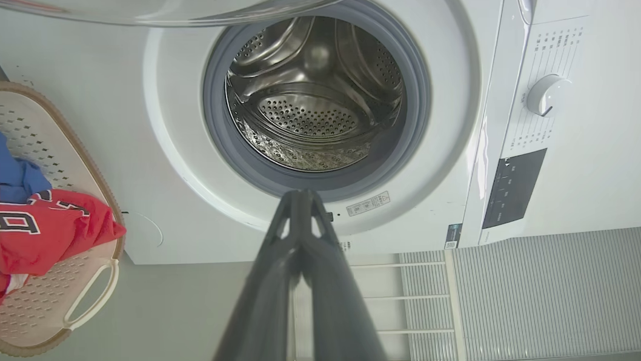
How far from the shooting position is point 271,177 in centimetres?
54.8

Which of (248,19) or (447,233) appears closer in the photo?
(248,19)

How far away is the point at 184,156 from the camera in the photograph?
503 mm

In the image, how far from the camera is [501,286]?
5.778 ft

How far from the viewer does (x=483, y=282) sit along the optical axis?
1787mm

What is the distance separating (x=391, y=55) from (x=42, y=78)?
0.516 meters

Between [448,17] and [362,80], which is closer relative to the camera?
[448,17]

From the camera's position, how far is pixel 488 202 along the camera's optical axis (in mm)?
537

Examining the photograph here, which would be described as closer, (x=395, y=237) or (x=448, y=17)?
(x=448, y=17)

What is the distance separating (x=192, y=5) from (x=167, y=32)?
52 millimetres

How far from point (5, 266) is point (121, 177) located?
8.35 inches

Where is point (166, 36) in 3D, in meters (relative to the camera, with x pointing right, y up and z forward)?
(-0.211, 0.197, 0.395)

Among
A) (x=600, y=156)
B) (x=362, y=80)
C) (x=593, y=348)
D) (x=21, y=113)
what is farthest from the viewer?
(x=593, y=348)

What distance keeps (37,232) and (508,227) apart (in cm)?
75.9

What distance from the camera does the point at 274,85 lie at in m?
0.826

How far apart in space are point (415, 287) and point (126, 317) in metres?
1.667

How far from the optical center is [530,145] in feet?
1.580

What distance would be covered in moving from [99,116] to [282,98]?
480 mm

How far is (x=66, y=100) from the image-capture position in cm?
43.5

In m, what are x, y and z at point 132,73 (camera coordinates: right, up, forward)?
(-0.268, 0.152, 0.410)

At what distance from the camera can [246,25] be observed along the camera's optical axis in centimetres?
39.1

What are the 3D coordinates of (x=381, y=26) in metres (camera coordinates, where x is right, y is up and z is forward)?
(0.080, 0.203, 0.391)

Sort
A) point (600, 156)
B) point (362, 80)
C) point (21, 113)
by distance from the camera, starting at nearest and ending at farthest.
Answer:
point (21, 113) → point (600, 156) → point (362, 80)
